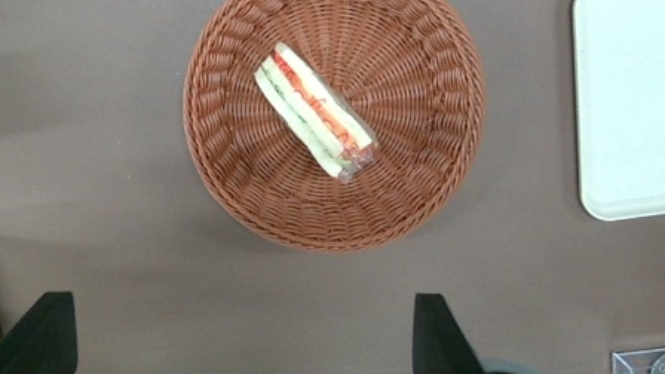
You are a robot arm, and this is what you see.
what depth is the basket at (244, 169) at
Give it in m.
=> From the viewpoint of this photo, the basket at (244, 169) is 0.601 m away.
To grab the basket at (244, 169), do I steer left or right?
=> With the gripper as reference, the basket at (244, 169) sits to the left.
